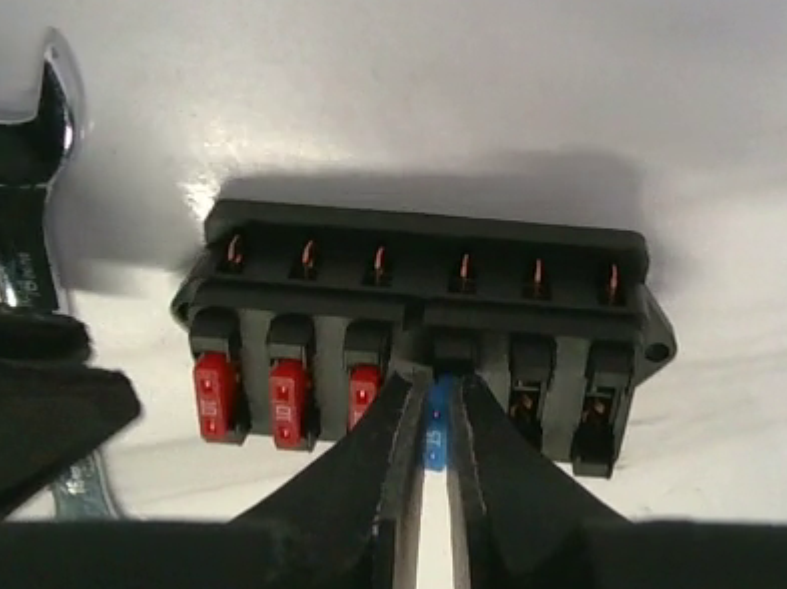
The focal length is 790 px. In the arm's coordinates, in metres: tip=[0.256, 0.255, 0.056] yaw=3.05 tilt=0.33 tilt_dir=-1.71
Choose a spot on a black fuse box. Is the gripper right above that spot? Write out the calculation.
Black fuse box: pixel (331, 299)
Spot straight below the gripper: (421, 362)
Offset right in the picture ≈ -0.017 m
Offset up in the picture ≈ 0.011 m
Picture right, in the arm's axes = (cos(yaw), sin(yaw)) = (cos(3.05), sin(3.05)) = (-0.996, 0.091)
Picture up, in the arm's axes = (-sin(yaw), cos(yaw)) = (-0.091, -0.996)
Move = offset right × picture right + offset up × picture up = -0.017 × (-0.996, 0.091) + 0.011 × (-0.091, -0.996) = (0.016, -0.013) m
Goal = tip + move = (0.256, 0.255) + (0.016, -0.013) = (0.272, 0.242) m
Distance to move = √(0.016² + (-0.013)²) = 0.021 m
Lined up (within 0.02 m)? 0.021 ≥ 0.02, so no
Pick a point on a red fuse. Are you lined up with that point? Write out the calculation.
Red fuse: pixel (291, 381)
Spot straight below the gripper: (421, 362)
Offset right in the picture ≈ -0.026 m
Offset up in the picture ≈ -0.001 m
Picture right, in the arm's axes = (cos(yaw), sin(yaw)) = (cos(3.05), sin(3.05)) = (-0.996, 0.091)
Picture up, in the arm's axes = (-sin(yaw), cos(yaw)) = (-0.091, -0.996)
Move = offset right × picture right + offset up × picture up = -0.026 × (-0.996, 0.091) + (-0.001) × (-0.091, -0.996) = (0.026, -0.001) m
Goal = tip + move = (0.256, 0.255) + (0.026, -0.001) = (0.282, 0.254) m
Distance to move = √(0.026² + (-0.001)²) = 0.026 m
Lined up (within 0.02 m)? 0.026 ≥ 0.02, so no
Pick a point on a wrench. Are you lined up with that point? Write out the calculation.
Wrench: pixel (1, 165)
Spot straight below the gripper: (421, 362)
Offset right in the picture ≈ -0.086 m
Offset up in the picture ≈ 0.033 m
Picture right, in the arm's axes = (cos(yaw), sin(yaw)) = (cos(3.05), sin(3.05)) = (-0.996, 0.091)
Picture up, in the arm's axes = (-sin(yaw), cos(yaw)) = (-0.091, -0.996)
Move = offset right × picture right + offset up × picture up = -0.086 × (-0.996, 0.091) + 0.033 × (-0.091, -0.996) = (0.083, -0.041) m
Goal = tip + move = (0.256, 0.255) + (0.083, -0.041) = (0.339, 0.214) m
Distance to move = √(0.083² + (-0.041)²) = 0.093 m
Lined up (within 0.02 m)? 0.093 ≥ 0.02, so no
